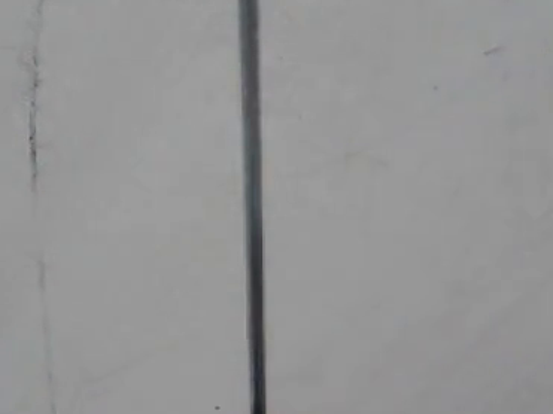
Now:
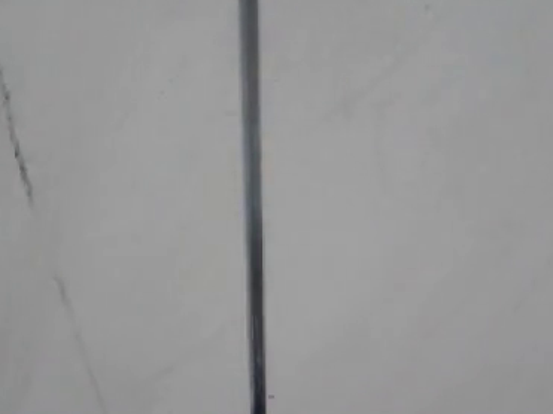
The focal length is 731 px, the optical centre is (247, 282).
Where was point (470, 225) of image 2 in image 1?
[433, 287]
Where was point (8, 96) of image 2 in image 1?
[37, 84]
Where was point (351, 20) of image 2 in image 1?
[367, 88]
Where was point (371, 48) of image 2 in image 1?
[380, 116]
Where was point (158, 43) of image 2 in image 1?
[191, 70]
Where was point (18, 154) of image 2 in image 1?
[33, 139]
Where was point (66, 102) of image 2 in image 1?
[92, 102]
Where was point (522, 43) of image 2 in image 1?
[508, 141]
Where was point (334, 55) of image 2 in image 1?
[346, 115]
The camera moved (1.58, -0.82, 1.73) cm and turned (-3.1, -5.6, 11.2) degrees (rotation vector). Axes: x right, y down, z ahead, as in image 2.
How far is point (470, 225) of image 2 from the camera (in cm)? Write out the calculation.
Same point in image 1: (433, 287)
Lens distortion: small
With the camera's turn undone = (433, 287) rotated by (3.1, 5.6, -11.2) degrees = (505, 203)
Shift in x = 505 − 470 = 35 px
Pixels from centre = 505 − 247 = 258 px
Depth = (focal length × move right − pixels from centre × move ahead) ÷ shift = (731 × 1.58 − 258 × 1.73) ÷ 35 = (1154.98 − 446.34) ÷ 35 = 708.64 ÷ 35 = 20.2 cm
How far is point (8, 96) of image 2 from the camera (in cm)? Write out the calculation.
Same point in image 1: (37, 84)
Lens distortion: small
With the camera's turn undone = (37, 84) rotated by (3.1, 5.6, -11.2) degrees = (72, 84)
Shift in x = 72 − 8 = 64 px
Pixels from centre = 72 − 247 = -175 px
Depth = (focal length × move right − pixels from centre × move ahead) ÷ shift = (731 × 1.58 − (-175) × 1.73) ÷ 64 = (1154.98 − (-302.75)) ÷ 64 = 1457.73 ÷ 64 = 22.8 cm
